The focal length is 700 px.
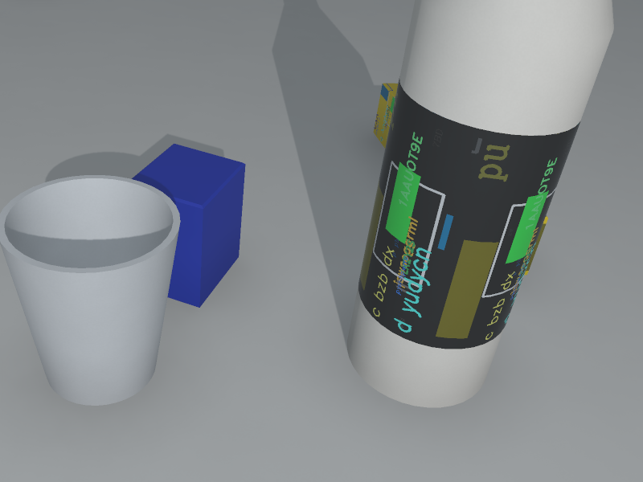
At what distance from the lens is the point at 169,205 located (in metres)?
0.310

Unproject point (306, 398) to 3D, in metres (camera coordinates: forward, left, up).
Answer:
(0.342, 0.007, -0.076)

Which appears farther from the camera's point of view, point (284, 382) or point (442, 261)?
point (284, 382)

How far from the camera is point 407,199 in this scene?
0.964ft

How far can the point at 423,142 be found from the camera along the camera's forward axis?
27.7 cm

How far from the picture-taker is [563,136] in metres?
0.271

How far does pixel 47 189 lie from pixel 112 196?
1.11 inches

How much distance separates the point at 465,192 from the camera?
0.277 m

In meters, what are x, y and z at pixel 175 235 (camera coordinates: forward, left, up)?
(0.292, 0.061, 0.002)

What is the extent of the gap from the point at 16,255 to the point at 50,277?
16 mm

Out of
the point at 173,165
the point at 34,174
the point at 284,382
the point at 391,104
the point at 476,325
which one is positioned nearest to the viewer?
the point at 476,325

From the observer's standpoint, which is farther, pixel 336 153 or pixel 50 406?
pixel 336 153

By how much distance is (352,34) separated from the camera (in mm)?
795

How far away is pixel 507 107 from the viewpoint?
255 mm

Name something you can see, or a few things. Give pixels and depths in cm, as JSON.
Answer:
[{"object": "cup", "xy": [92, 307], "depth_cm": 27.8}, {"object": "block", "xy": [202, 216], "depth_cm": 35.0}]

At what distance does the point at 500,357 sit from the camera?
0.383 m

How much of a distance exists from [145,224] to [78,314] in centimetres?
6.1

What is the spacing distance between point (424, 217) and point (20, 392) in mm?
200
